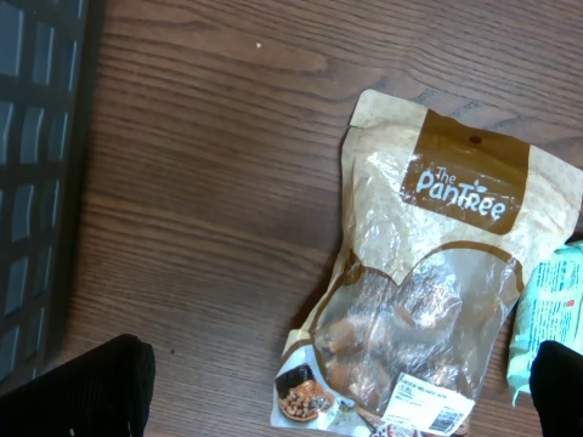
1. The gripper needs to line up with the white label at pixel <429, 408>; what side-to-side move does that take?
Right: 5.9 centimetres.
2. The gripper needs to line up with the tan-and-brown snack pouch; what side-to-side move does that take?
Right: 7.4 centimetres.
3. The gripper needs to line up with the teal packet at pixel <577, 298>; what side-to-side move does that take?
Right: 15.6 centimetres.
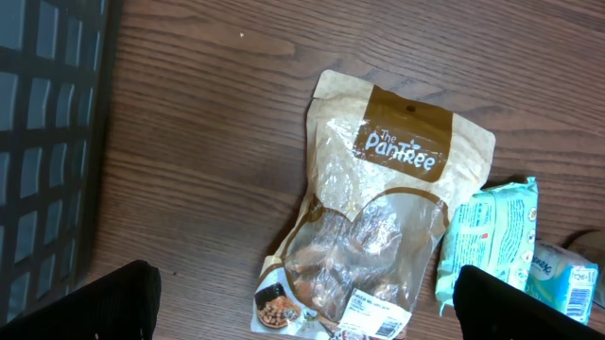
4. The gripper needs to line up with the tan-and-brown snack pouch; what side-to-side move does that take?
Right: 7.4 centimetres.
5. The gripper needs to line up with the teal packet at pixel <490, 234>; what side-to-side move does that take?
Right: 15.6 centimetres.
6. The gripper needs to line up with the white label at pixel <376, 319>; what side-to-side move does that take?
Right: 6.0 centimetres.
